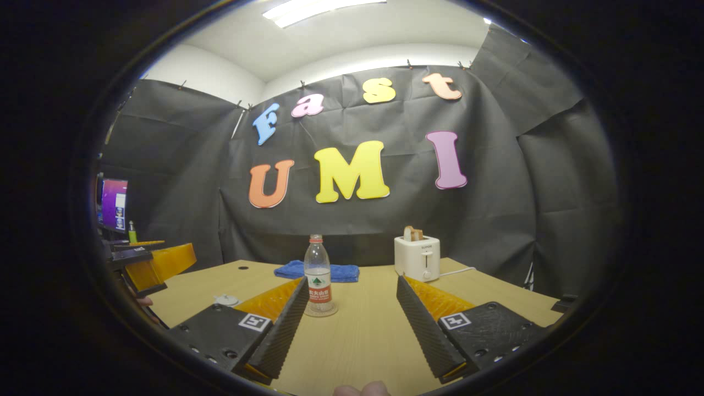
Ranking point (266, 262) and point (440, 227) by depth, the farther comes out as point (266, 262).
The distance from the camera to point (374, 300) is 40.6 cm.
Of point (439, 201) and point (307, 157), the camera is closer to point (439, 201).
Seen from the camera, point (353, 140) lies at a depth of 79.3 cm.
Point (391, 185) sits 69.4 cm from the camera.
